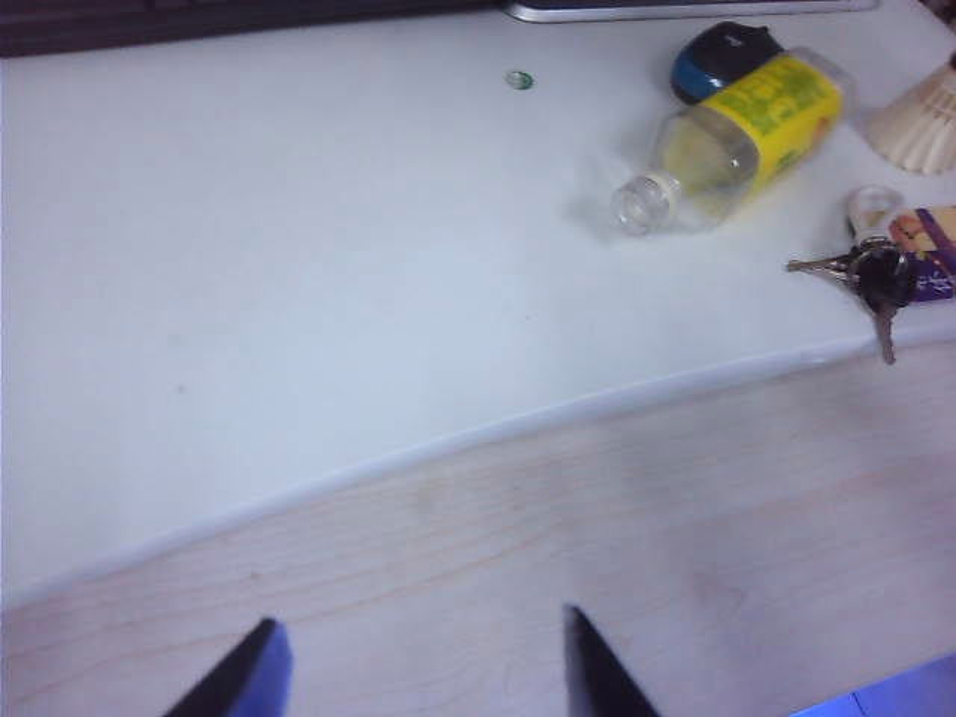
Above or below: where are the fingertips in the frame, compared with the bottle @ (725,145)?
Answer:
The fingertips appear below the bottle @ (725,145) in the frame.
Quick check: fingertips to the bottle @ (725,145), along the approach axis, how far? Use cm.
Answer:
Still 30.9 centimetres.
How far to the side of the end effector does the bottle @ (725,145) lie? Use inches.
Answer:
5.2 inches right, approximately.
